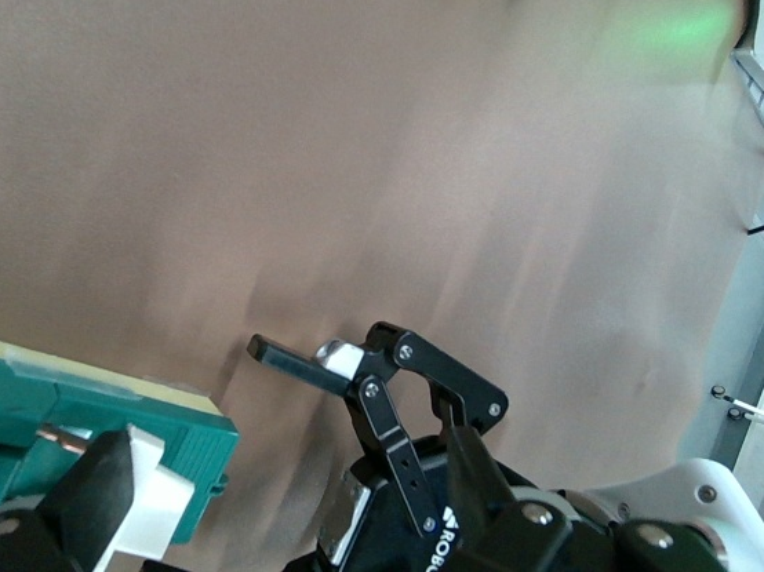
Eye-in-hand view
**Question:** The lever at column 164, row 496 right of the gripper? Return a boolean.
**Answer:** false

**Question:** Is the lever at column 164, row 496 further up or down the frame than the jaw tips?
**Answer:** In the frame, the lever at column 164, row 496 appears further down.

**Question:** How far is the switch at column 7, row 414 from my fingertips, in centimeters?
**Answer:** Around 7.8 cm, I'd say.

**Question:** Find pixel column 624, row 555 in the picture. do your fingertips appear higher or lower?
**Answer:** In the picture, the fingertips appear higher than pixel column 624, row 555.

